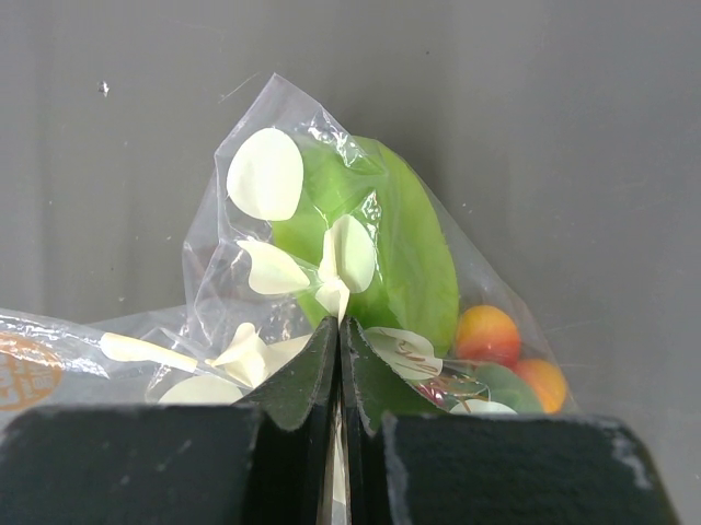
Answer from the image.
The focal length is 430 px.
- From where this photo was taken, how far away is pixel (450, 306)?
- The camera is 148 mm from pixel (450, 306).
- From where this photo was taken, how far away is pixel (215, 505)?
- The camera is 30 mm from pixel (215, 505).
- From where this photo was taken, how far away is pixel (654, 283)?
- The camera is 160 mm from pixel (654, 283).
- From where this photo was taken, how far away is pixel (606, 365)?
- The camera is 169 mm from pixel (606, 365).
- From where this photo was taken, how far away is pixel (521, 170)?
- The camera is 167 mm from pixel (521, 170).
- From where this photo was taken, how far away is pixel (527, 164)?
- The camera is 167 mm from pixel (527, 164).
